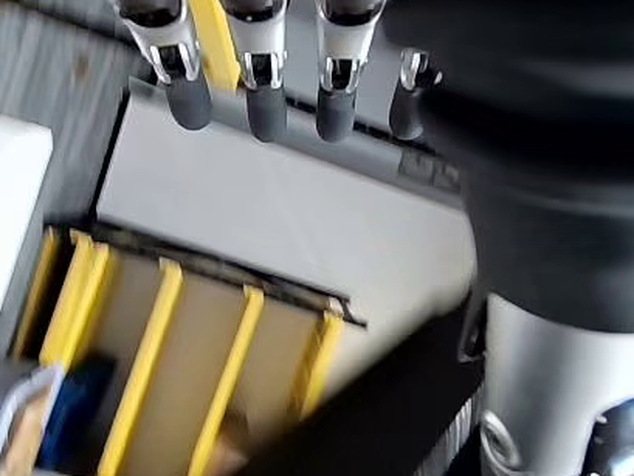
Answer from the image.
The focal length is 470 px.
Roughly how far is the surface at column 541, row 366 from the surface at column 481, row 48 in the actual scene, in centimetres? 8.5 cm
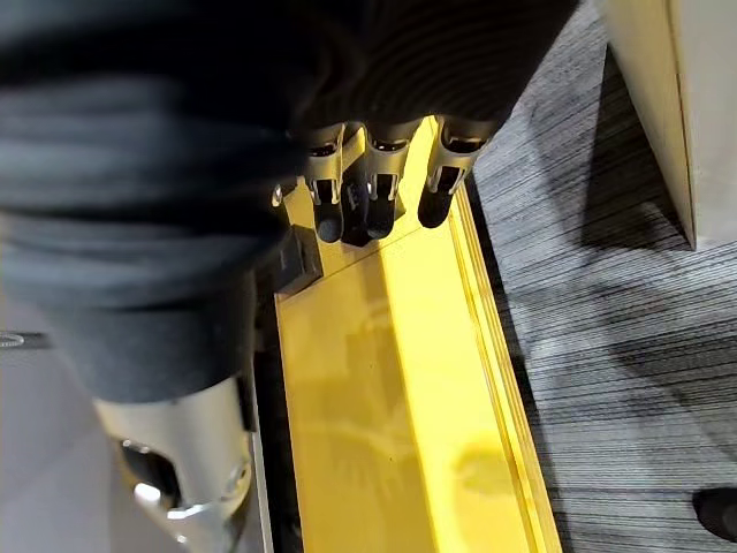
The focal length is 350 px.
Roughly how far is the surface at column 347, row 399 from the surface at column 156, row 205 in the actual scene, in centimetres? 54.9 cm
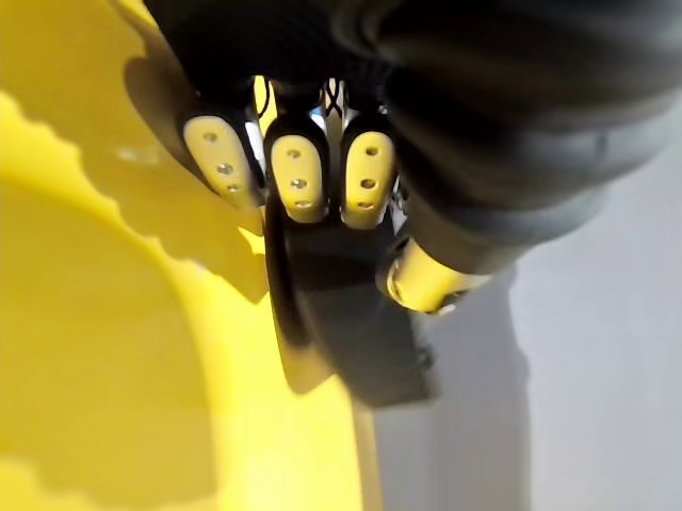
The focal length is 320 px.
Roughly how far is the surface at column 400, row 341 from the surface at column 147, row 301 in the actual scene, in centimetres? 9.3 cm
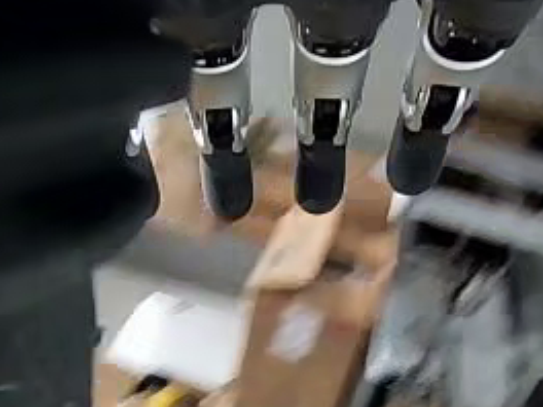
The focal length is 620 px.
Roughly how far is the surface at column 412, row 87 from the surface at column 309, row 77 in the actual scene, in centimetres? 2.4 cm
